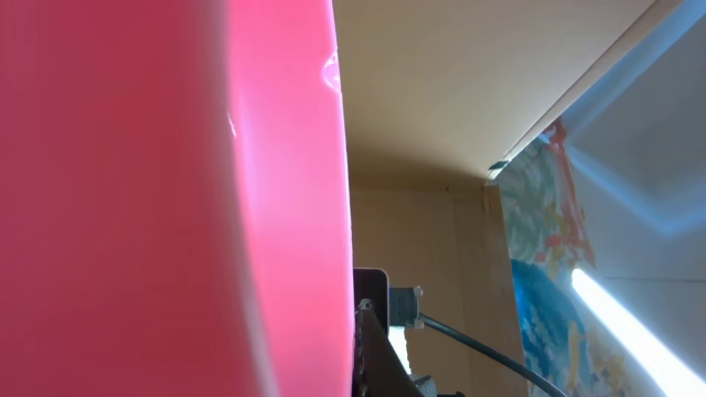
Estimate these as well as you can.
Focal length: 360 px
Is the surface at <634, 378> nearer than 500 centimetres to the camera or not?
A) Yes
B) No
A
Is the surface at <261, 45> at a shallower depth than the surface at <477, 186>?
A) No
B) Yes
B
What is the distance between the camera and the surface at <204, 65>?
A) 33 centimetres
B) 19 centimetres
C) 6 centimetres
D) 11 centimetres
C
